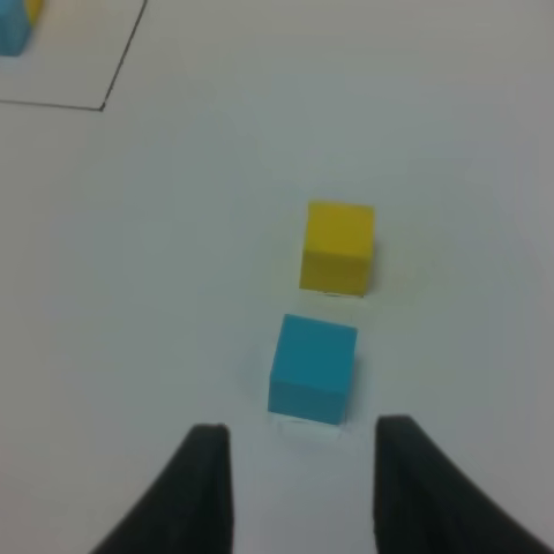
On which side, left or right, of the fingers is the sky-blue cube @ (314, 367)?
right
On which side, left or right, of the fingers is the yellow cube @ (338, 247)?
right
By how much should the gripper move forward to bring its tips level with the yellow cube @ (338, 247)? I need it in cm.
28.7 centimeters
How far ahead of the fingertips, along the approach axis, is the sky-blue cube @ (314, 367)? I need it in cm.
22.0 centimeters
